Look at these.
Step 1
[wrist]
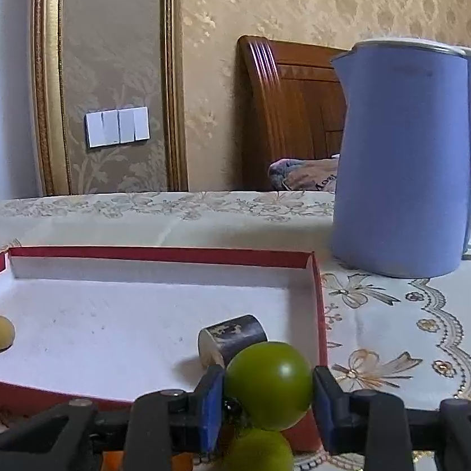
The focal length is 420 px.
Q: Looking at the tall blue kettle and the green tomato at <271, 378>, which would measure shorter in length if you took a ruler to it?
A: green tomato
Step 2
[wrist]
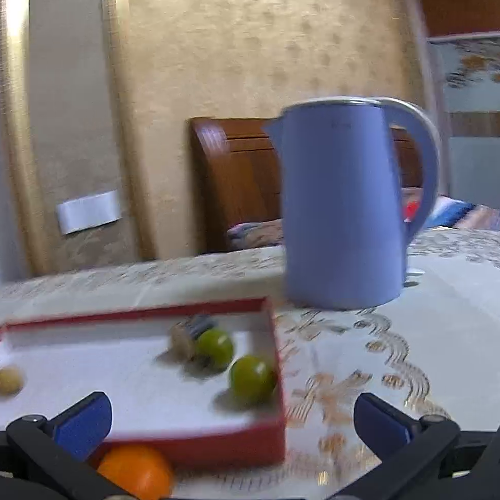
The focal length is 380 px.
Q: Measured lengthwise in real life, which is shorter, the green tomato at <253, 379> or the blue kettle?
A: green tomato
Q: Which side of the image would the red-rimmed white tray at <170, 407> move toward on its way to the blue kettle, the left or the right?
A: right
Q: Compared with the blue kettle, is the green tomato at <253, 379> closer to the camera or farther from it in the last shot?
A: closer
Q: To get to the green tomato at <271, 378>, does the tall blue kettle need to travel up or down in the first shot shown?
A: down
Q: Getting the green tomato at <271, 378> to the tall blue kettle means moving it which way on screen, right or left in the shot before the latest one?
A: right
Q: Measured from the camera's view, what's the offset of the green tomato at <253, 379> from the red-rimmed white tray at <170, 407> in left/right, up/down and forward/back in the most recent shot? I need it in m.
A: 0.060 to the right / 0.025 up / 0.018 back
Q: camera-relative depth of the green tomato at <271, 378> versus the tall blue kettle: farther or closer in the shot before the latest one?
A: closer
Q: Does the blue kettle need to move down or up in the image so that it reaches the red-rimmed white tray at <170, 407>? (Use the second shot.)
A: down
